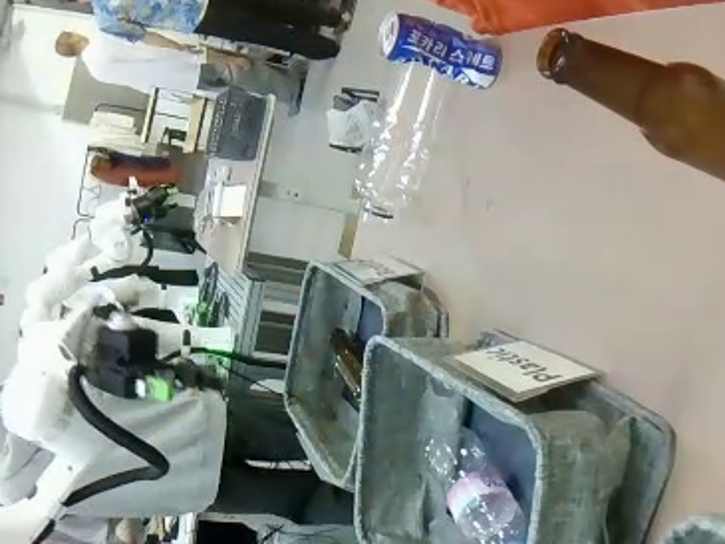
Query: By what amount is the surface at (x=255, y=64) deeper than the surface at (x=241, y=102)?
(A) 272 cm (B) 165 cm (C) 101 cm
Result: A
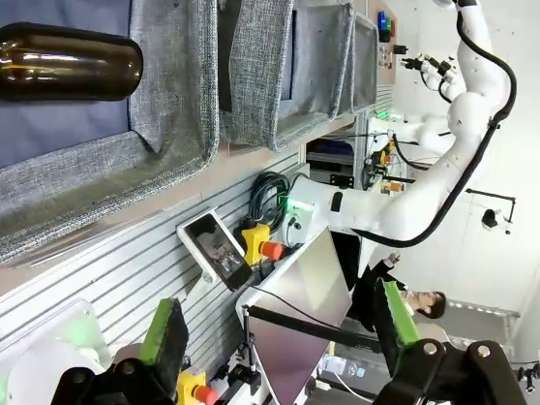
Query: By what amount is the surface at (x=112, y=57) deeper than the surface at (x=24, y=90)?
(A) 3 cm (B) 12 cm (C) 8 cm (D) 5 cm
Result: D
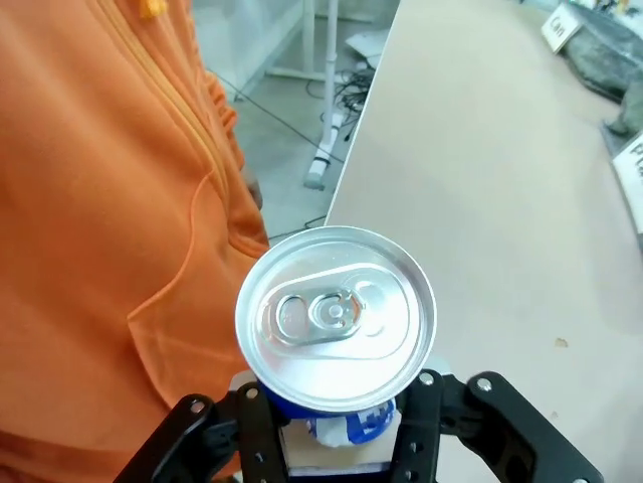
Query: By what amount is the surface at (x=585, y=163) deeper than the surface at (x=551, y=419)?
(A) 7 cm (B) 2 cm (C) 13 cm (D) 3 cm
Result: C
